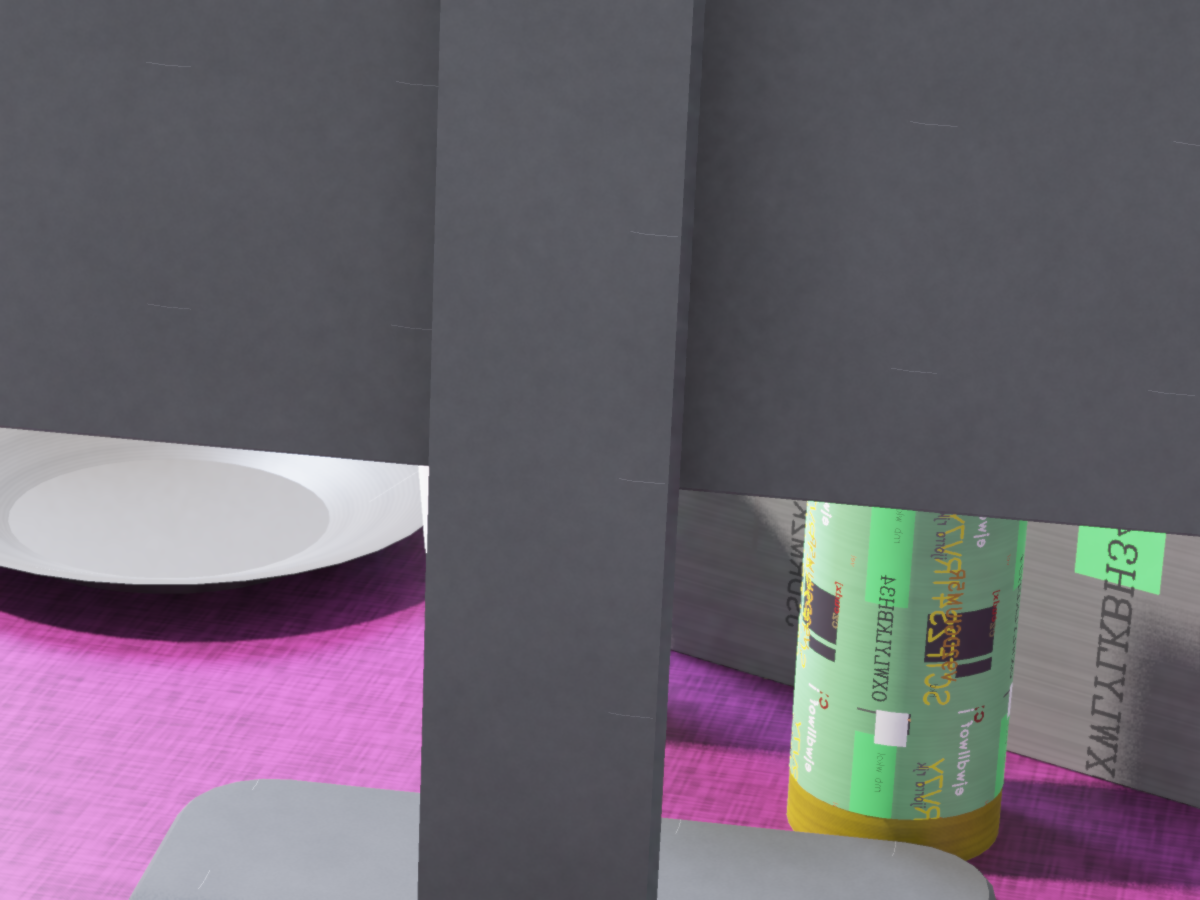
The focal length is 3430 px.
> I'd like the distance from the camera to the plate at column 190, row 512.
roughly 113.8 cm
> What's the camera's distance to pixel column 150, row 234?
roughly 79.9 cm
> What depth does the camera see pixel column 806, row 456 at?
roughly 79.5 cm
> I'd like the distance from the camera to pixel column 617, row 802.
roughly 80.4 cm
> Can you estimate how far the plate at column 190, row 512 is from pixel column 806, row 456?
roughly 38.9 cm
